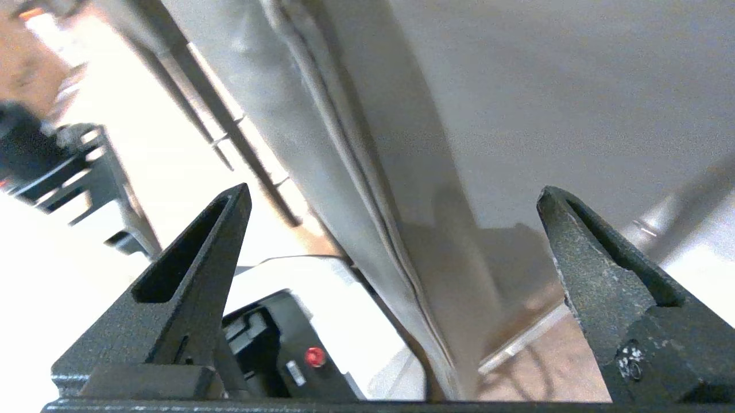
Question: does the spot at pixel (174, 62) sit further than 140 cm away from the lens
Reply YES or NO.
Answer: NO

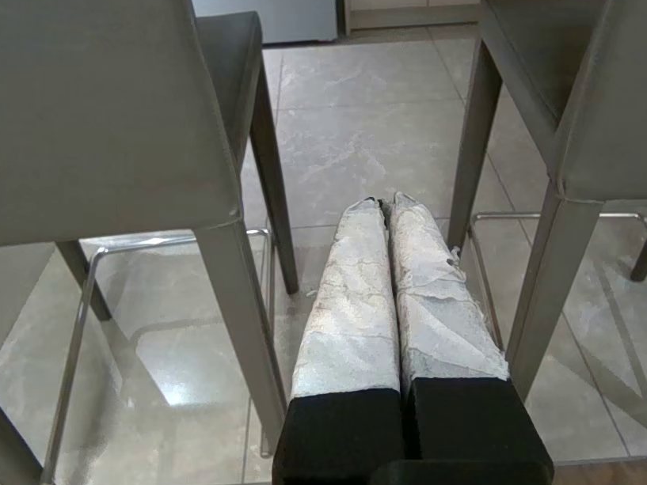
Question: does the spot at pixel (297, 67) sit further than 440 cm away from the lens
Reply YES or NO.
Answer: NO

